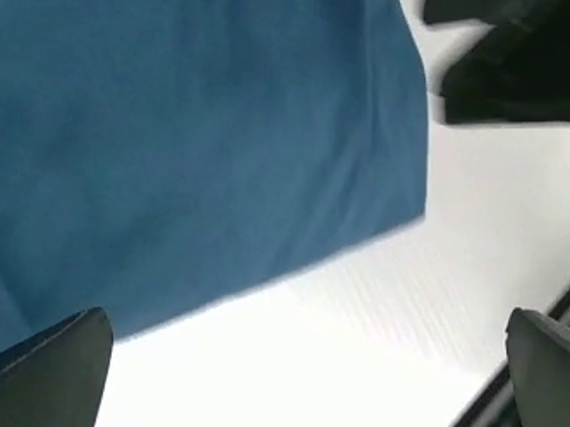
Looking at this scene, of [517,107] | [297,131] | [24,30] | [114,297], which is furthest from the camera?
[297,131]

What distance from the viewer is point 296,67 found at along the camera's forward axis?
0.282 metres

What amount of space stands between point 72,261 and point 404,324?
21.8 centimetres

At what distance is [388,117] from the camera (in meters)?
0.311

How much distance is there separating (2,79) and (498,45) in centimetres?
14.9

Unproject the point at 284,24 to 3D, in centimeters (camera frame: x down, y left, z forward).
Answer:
(-7.7, 0.0, 27.9)

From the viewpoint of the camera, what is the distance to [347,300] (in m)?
0.364

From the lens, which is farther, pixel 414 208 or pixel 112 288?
pixel 414 208

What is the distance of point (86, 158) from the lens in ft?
0.764

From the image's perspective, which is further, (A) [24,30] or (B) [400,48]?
(B) [400,48]

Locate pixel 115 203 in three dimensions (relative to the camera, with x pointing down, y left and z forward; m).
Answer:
(-0.003, 0.060, 0.243)

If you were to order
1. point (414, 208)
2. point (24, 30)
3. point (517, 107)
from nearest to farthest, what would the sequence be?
point (517, 107) < point (24, 30) < point (414, 208)

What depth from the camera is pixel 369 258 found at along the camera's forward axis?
369 mm

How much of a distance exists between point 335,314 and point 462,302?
0.340 ft

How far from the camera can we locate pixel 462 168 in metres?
0.402

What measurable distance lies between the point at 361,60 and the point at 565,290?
0.284 meters

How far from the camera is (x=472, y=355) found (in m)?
0.433

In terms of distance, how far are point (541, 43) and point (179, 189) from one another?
154 millimetres

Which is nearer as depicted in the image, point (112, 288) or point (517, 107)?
point (517, 107)

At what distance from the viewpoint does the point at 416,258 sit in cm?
39.0

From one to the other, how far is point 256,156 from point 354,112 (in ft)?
0.174

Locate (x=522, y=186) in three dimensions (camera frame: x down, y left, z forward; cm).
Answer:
(-1.8, -15.7, 43.8)

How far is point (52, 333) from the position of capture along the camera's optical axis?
0.126 m
